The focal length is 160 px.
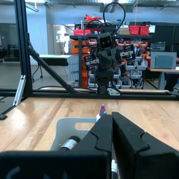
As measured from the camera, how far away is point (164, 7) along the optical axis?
463.7 centimetres

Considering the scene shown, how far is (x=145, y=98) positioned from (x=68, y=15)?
15.777ft

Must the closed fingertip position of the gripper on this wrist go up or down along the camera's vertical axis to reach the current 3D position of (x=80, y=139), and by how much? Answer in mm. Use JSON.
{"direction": "down", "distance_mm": 98}

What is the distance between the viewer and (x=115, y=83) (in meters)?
2.384

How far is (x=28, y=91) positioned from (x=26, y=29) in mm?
283

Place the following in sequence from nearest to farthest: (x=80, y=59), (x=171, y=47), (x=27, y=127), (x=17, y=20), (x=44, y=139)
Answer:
(x=44, y=139), (x=27, y=127), (x=17, y=20), (x=80, y=59), (x=171, y=47)

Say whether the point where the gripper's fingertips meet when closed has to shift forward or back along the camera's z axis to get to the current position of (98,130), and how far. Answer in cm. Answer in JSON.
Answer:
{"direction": "back", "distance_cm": 3.2}

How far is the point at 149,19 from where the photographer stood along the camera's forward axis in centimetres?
473.3

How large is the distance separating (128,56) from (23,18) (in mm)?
479

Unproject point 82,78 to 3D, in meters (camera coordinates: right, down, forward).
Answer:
(-0.119, -0.190, 2.754)

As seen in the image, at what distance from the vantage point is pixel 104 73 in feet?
2.403

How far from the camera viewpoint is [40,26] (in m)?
4.936

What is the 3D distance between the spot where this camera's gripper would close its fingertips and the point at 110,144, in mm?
46

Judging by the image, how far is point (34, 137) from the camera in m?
0.456

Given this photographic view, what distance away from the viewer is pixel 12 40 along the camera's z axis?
16.239 feet

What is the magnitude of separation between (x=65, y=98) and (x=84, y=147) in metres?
0.722

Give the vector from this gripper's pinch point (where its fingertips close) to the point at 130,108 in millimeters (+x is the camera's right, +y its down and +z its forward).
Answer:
(156, 59, 555)

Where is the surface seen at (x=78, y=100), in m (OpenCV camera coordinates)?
(-0.051, 0.052, 0.750)

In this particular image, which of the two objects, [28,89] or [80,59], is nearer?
[28,89]

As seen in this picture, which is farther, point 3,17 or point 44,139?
point 3,17

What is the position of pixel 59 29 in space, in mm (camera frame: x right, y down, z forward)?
(-917, -1851, 4973)

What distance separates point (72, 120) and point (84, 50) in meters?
2.272

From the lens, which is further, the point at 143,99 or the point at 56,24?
the point at 56,24

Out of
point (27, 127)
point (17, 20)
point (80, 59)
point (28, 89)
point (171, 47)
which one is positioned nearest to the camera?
point (27, 127)

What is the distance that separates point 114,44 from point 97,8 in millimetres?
4819

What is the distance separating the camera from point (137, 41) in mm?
2269

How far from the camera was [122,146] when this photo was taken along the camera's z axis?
0.076 metres
